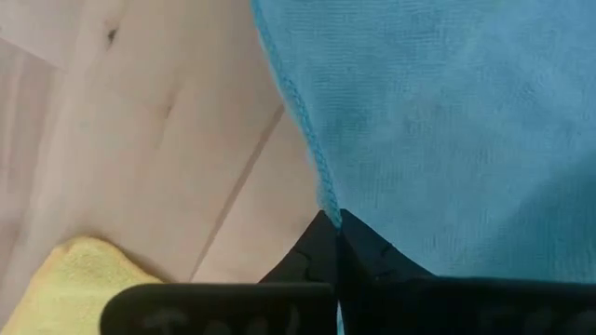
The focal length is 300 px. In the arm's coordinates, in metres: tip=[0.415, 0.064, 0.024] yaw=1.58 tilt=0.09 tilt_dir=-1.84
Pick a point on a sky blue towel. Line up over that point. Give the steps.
Sky blue towel: pixel (438, 88)
Spot straight below the gripper: (328, 191)
Gap right in the image ≈ 0.041 m
Gap up in the image ≈ 0.045 m
Image right, in the arm's axes = (cos(yaw), sin(yaw)) = (cos(1.58), sin(1.58)) = (-0.009, 1.000)
Image up, in the arm's axes = (-sin(yaw), cos(yaw)) = (-1.000, -0.009)
Move = gap right * image right + gap up * image up = 0.041 * (-0.009, 1.000) + 0.045 * (-1.000, -0.009) = (-0.045, 0.041) m
Target = tip + move = (0.415, 0.064) + (-0.045, 0.041) = (0.370, 0.105) m
Length of the move = sqrt((-0.045)^2 + 0.041^2) = 0.061 m
Lined up before moving (within 0.02 m)? 0.061 >= 0.02, so no
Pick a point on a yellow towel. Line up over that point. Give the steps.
Yellow towel: pixel (88, 271)
Spot straight below the gripper: (328, 191)
Gap right in the image ≈ -0.129 m
Gap up in the image ≈ -0.054 m
Image right, in the arm's axes = (cos(yaw), sin(yaw)) = (cos(1.58), sin(1.58)) = (-0.009, 1.000)
Image up, in the arm's axes = (-sin(yaw), cos(yaw)) = (-1.000, -0.009)
Move = gap right * image right + gap up * image up = -0.129 * (-0.009, 1.000) + (-0.054) * (-1.000, -0.009) = (0.055, -0.129) m
Target = tip + move = (0.415, 0.064) + (0.055, -0.129) = (0.470, -0.065) m
Length of the move = sqrt(0.055^2 + (-0.129)^2) = 0.140 m
Lined up before moving (within 0.02 m)? 0.140 >= 0.02, so no
